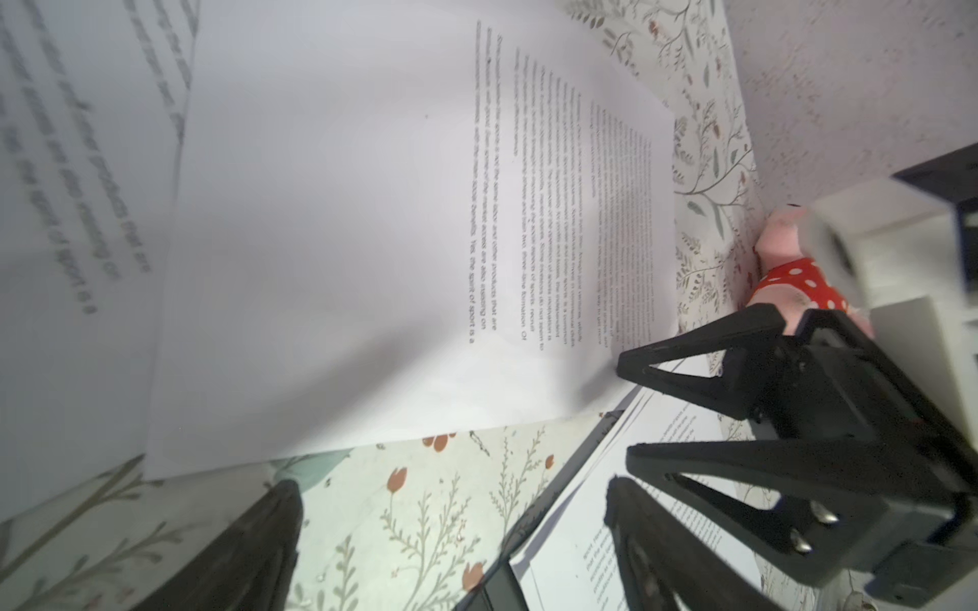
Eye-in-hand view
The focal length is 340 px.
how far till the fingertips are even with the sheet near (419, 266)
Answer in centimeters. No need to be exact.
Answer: Around 6 centimeters.
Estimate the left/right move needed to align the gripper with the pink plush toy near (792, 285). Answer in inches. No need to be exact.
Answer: 12 inches right.
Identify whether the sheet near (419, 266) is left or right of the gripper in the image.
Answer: Left.
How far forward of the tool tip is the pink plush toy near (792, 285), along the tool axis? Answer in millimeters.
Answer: Around 206 millimeters.
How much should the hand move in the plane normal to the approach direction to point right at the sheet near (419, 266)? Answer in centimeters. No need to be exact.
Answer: 1 centimeter left, 4 centimeters up.
